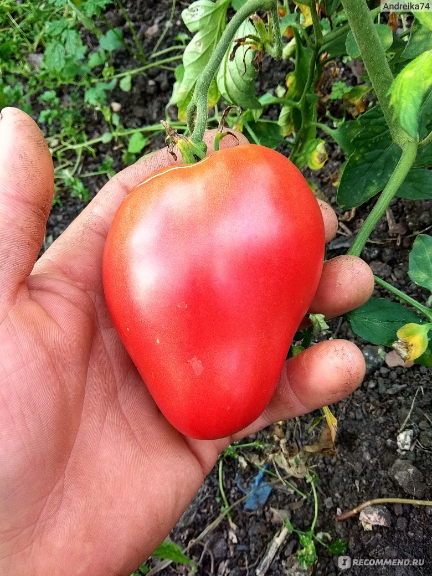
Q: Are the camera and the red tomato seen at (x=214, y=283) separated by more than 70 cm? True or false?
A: False.
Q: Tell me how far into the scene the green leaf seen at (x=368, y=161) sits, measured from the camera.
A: From where the picture was taken, the green leaf seen at (x=368, y=161) is about 37.5 cm away.
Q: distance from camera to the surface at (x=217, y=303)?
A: From the lens, the surface at (x=217, y=303) is about 30.7 cm away.
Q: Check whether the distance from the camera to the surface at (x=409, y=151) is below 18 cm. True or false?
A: False.
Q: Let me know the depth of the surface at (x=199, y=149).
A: The distance between the lens and the surface at (x=199, y=149) is 32.9 cm.
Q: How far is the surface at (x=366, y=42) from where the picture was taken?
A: The distance from the camera to the surface at (x=366, y=42) is 32.7 cm.
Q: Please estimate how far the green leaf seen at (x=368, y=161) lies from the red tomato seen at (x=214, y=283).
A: The red tomato seen at (x=214, y=283) lies at a distance from the green leaf seen at (x=368, y=161) of about 11.7 cm.
